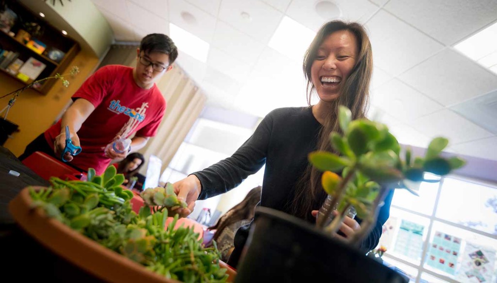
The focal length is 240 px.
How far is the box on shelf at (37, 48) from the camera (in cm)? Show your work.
Edges: (28, 41), (44, 51)
Physical size ≈ 30.0 cm
Apparent size = √((44 − 28)² + (51 − 41)²) = 19 px
Distance from the camera = focal length × physical size ÷ apparent size = 240 × 30.0 ÷ 19 = 378.9 cm
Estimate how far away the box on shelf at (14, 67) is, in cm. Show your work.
Edges: (19, 59), (10, 74)
Physical size ≈ 27.1 cm
Apparent size = √((19 − 10)² + (74 − 59)²) = 17 px
Distance from the camera = focal length × physical size ÷ apparent size = 240 × 27.1 ÷ 17 = 382.6 cm
